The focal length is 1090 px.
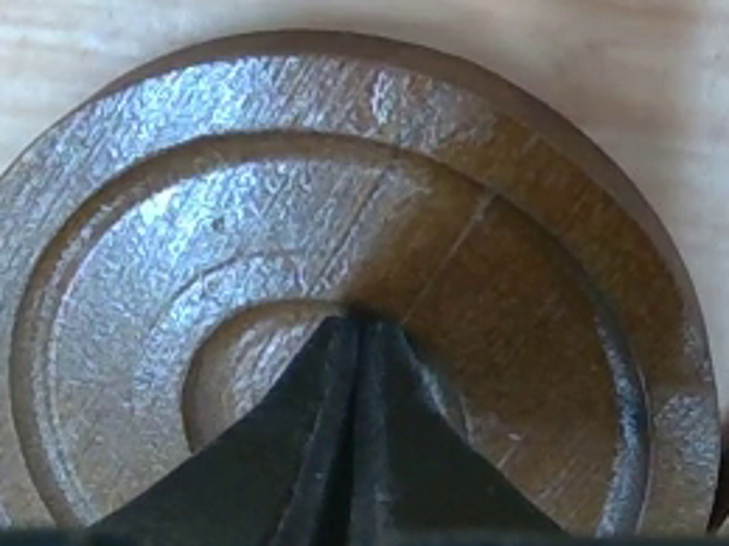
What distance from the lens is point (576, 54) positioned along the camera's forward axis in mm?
133

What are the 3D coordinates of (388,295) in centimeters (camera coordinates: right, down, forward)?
(0.3, 0.3, 14.4)

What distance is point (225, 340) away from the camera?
152 mm

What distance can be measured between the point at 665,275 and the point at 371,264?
0.122 ft

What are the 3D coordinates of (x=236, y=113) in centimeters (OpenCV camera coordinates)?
(-1.6, -2.0, 13.6)

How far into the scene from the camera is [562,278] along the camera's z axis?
137 millimetres

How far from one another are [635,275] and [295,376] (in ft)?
0.147

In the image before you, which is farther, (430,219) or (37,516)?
(37,516)

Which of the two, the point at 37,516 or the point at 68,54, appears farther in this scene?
the point at 37,516

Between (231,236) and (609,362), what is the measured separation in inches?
2.04

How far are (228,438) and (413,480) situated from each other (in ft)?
0.066

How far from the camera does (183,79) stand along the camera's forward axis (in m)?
0.135

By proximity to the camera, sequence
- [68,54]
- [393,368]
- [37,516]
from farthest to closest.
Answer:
[37,516] → [68,54] → [393,368]

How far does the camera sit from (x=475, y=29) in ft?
0.440

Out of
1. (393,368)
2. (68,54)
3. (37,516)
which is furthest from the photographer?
(37,516)

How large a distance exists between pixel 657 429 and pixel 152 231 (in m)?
0.071

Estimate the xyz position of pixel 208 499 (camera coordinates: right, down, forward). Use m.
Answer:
(-0.012, 0.018, 0.087)

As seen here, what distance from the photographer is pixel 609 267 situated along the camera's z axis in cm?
13.5

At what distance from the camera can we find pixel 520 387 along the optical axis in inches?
5.70

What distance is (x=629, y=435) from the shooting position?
144 mm

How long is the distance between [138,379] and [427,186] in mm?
51

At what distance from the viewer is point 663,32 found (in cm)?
13.0
